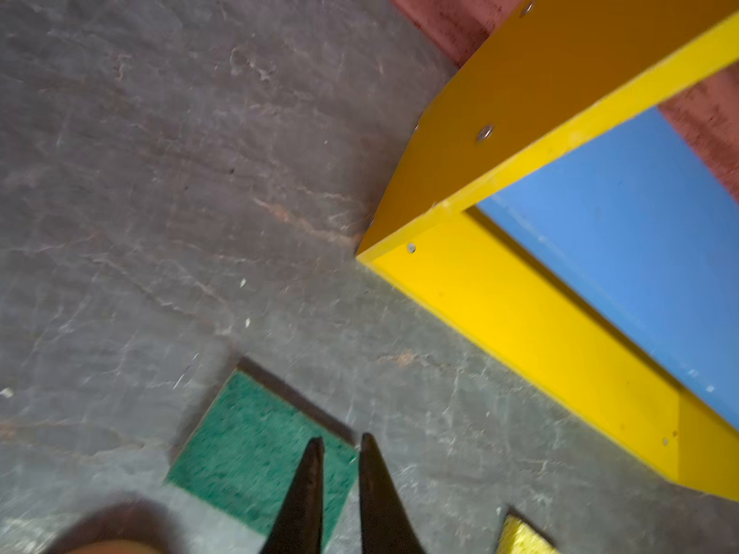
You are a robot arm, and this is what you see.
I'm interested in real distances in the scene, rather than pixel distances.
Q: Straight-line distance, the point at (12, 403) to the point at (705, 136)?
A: That's roughly 687 mm.
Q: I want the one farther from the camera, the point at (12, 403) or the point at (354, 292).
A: The point at (354, 292) is more distant.
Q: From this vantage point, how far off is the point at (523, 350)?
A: Around 346 mm.
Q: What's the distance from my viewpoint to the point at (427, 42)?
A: Close to 397 mm.
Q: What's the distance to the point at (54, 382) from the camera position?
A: 171 mm, roughly.
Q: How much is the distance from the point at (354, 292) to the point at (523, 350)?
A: 196 mm or so.
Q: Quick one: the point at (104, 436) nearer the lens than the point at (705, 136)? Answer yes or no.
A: yes
